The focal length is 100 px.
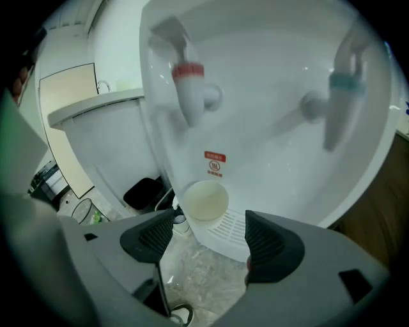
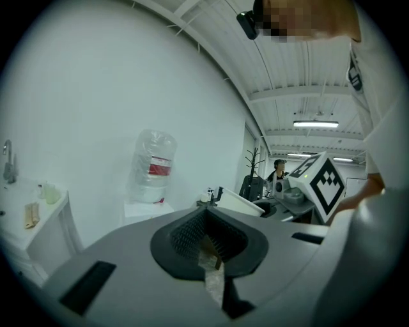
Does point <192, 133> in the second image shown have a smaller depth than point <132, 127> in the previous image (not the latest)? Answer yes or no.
No

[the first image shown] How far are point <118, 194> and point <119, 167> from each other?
~18 centimeters

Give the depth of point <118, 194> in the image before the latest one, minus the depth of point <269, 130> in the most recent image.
-258 centimeters

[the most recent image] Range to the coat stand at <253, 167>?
~177 centimeters

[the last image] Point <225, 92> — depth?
~136 centimeters

